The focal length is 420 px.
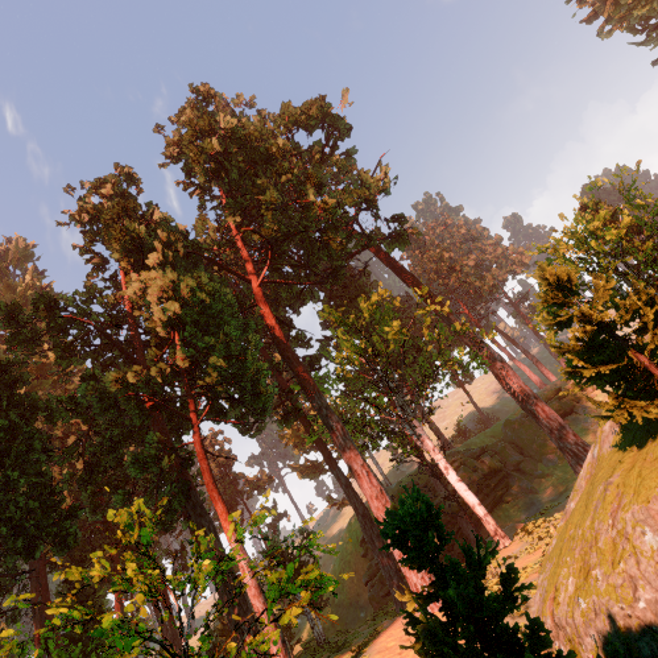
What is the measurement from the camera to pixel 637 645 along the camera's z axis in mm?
7269

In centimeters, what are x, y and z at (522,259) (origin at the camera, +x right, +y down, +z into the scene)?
(3012, -1120, 6705)

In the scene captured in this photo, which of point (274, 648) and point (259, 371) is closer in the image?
point (274, 648)

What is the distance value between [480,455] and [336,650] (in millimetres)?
23429

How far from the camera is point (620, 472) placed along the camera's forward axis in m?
9.08

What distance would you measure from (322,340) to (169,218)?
18821mm

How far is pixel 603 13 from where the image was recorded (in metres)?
53.3

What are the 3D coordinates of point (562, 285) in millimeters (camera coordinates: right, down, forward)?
(5367, -1048, 9987)

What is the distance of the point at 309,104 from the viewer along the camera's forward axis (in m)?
35.1

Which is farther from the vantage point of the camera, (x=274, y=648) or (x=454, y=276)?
(x=454, y=276)

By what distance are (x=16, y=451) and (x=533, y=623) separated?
25.3m

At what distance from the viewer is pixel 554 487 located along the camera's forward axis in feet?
119

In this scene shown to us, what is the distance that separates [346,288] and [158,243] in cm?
2178

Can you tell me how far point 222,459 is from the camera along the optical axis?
5456cm

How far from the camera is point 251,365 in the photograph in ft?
69.7

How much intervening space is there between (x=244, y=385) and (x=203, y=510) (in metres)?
5.99

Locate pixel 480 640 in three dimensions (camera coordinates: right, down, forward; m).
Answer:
(1.59, 3.27, 4.71)

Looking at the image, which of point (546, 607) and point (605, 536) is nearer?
point (605, 536)

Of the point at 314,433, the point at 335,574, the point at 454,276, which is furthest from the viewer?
the point at 454,276

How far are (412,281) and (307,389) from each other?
16281mm

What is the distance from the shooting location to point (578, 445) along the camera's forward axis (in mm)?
28214

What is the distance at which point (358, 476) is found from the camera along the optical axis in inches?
803

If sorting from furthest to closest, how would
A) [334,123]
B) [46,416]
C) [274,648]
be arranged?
[334,123] > [46,416] > [274,648]
